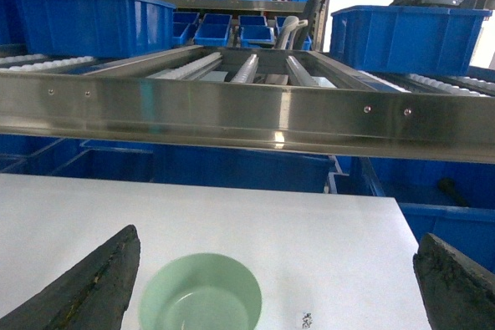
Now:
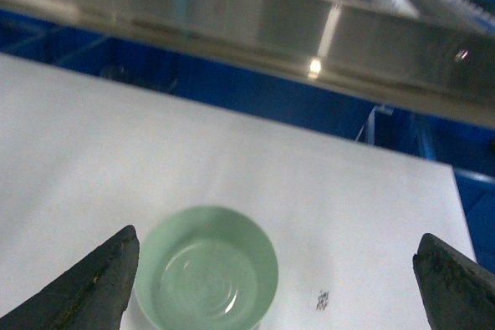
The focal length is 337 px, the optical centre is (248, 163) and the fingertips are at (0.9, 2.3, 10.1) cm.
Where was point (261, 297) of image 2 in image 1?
[251, 322]
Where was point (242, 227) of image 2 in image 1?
[227, 270]
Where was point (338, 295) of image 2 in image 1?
[319, 313]
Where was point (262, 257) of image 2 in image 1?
[247, 292]
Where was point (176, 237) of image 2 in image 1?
[172, 287]
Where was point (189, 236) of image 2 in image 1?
[183, 286]
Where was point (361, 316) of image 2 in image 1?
[342, 326]
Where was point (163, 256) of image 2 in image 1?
[162, 305]
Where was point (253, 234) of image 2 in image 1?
[238, 274]
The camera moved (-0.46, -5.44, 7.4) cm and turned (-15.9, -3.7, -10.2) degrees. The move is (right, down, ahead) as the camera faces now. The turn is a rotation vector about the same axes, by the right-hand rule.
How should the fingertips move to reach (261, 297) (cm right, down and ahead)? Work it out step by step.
In image 1: (251, 322)
Lens distortion: small
With the camera's turn undone = (251, 322) rotated by (15.9, 3.7, 10.2) degrees = (254, 219)
Shift in y = 219 − 297 = -78 px
Pixels from centre = 219 − 163 = 56 px
Depth = (focal length × move down − pixels from centre × move ahead) / shift = (337 × (-5.44) − 56 × 7.4) / (-78) = (-1833.28 − 414.4) / (-78) = -2247.68 / (-78) = 28.8 cm
Right of the camera = (x − centre x) × depth / focal length = (261 − 248) × 28.8 / 337 = 1.1 cm
Down from the camera = (y − centre y) × depth / focal length = (297 − 163) × 28.8 / 337 = 11.5 cm
Offset = (right, down, depth) − fingertips = (1.1, 11.5, 28.8) − (0.9, 2.3, 10.1) = (0.2, 9.2, 18.7) cm
Between the fingers? no
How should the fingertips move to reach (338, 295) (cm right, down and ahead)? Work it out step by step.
In image 1: (319, 313)
Lens distortion: small
With the camera's turn undone = (319, 313) rotated by (15.9, 3.7, 10.2) degrees = (317, 224)
Shift in y = 224 − 295 = -71 px
Pixels from centre = 224 − 163 = 61 px
Depth = (focal length × move down − pixels from centre × move ahead) / shift = (337 × (-5.44) − 61 × 7.4) / (-71) = (-1833.28 − 451.4) / (-71) = -2284.68 / (-71) = 32.2 cm
Right of the camera = (x − centre x) × depth / focal length = (338 − 248) × 32.2 / 337 = 8.6 cm
Down from the camera = (y − centre y) × depth / focal length = (295 − 163) × 32.2 / 337 = 12.6 cm
Offset = (right, down, depth) − fingertips = (8.6, 12.6, 32.2) − (0.9, 2.3, 10.1) = (7.7, 10.3, 22.1) cm
Between the fingers? no
